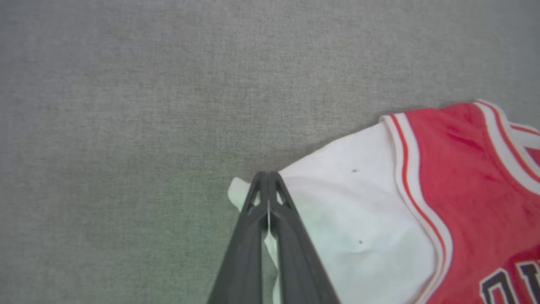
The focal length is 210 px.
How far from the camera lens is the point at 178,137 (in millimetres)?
138

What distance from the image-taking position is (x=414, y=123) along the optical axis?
0.15 meters

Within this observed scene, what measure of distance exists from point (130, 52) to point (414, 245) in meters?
0.24

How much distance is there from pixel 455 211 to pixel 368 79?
0.12 metres

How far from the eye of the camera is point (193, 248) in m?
0.13

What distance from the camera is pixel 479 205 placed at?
0.15 meters

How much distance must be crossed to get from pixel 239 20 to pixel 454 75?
195 millimetres

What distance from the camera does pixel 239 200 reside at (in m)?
0.13

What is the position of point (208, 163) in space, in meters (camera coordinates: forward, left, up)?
(0.138, 0.040, -0.011)

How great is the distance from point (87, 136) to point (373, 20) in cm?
24.0

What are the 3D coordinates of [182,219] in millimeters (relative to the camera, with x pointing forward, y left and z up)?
(132, 55, -47)

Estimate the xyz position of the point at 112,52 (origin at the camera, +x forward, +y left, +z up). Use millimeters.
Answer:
(142, 111, 67)

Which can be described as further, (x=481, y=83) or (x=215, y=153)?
(x=481, y=83)

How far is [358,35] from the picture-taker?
0.17 metres

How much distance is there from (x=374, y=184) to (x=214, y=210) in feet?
0.36

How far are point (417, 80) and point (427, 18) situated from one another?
0.07m

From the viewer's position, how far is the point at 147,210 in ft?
0.43

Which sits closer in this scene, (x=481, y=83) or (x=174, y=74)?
(x=174, y=74)

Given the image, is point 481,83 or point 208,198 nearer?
point 208,198

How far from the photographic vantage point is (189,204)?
13.3 cm

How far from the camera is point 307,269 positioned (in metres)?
0.05
